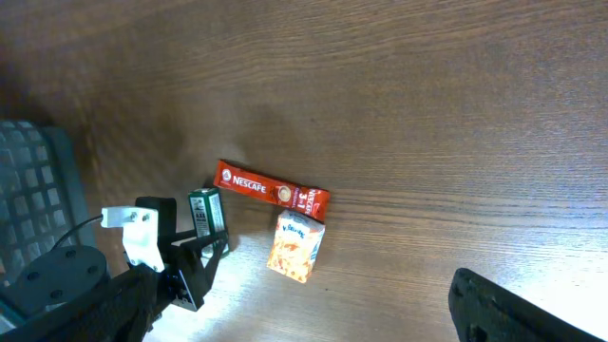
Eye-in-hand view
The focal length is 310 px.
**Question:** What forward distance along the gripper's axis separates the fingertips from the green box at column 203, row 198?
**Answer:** 26.9 centimetres.

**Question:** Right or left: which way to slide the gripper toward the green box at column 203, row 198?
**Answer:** Left.

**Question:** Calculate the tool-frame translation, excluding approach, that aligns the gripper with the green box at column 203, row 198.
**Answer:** Left 12.6 centimetres and down 12.4 centimetres.

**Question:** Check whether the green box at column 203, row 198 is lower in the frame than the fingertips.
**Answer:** No.

